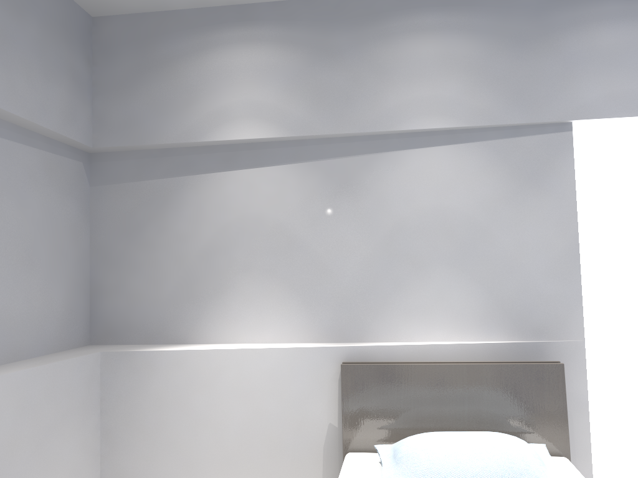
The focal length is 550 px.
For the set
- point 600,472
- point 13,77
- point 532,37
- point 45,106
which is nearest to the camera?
point 13,77

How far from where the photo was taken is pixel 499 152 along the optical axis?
2.85 m

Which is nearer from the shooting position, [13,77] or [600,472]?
[13,77]

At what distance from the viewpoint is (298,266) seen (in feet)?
9.74

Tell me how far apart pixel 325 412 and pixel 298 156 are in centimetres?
135

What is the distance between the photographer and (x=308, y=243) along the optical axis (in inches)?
117

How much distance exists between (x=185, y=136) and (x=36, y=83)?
749 millimetres

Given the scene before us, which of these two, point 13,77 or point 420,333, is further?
point 420,333

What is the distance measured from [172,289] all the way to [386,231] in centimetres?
122

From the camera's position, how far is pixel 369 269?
2.91 metres

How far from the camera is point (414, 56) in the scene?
114 inches

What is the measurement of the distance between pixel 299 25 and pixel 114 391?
2140mm

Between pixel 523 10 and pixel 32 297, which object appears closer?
pixel 32 297

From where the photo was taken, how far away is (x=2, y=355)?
2.44 m

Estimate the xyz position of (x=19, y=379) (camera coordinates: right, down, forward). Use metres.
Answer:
(-1.23, 0.58, 2.26)

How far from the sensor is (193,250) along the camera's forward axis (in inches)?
121

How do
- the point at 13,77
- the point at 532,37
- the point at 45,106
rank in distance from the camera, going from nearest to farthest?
the point at 13,77 → the point at 45,106 → the point at 532,37

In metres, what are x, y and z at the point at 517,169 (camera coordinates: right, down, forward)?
(1.02, -0.36, 2.83)

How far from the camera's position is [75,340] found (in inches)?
117

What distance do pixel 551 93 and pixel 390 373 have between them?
1.62 meters

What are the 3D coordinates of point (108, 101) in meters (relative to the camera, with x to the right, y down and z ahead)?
(-1.17, -0.77, 3.08)

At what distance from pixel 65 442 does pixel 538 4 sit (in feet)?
10.3

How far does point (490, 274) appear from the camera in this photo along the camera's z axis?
2.82 meters
